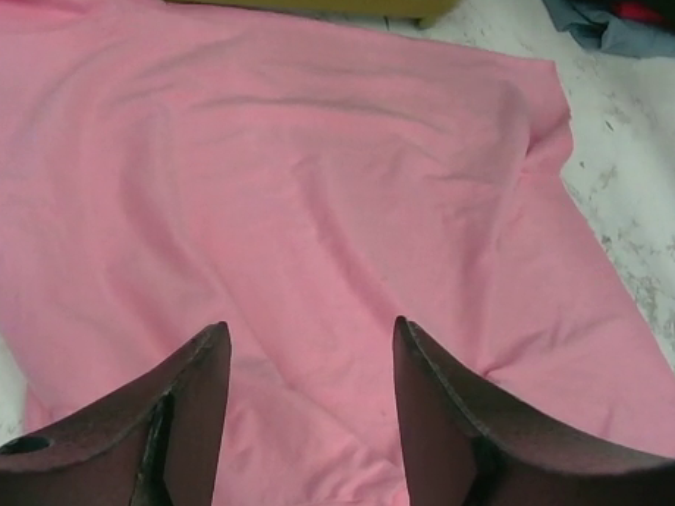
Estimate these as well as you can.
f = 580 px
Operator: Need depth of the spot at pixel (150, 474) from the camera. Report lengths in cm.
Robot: 7.7
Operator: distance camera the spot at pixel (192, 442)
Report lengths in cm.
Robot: 10.2
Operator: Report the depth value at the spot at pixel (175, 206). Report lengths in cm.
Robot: 40.4
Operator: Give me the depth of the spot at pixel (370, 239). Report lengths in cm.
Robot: 45.1
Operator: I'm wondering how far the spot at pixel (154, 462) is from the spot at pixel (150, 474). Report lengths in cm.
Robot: 0.2
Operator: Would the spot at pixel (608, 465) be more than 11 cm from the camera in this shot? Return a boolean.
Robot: False
